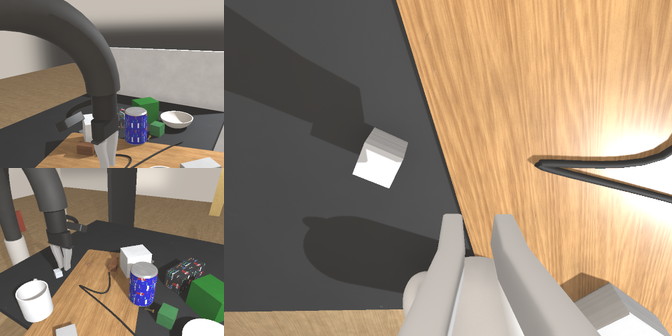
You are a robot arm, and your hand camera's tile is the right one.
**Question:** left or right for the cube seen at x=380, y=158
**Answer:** Hmm, left.

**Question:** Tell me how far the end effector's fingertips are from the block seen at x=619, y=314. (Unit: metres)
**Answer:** 0.197m, roughly.

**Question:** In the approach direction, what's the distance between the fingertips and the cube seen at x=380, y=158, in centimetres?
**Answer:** About 3.9cm, forward only.

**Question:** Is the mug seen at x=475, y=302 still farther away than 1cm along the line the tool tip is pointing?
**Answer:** yes

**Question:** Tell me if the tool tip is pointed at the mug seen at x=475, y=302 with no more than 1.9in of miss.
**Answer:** no

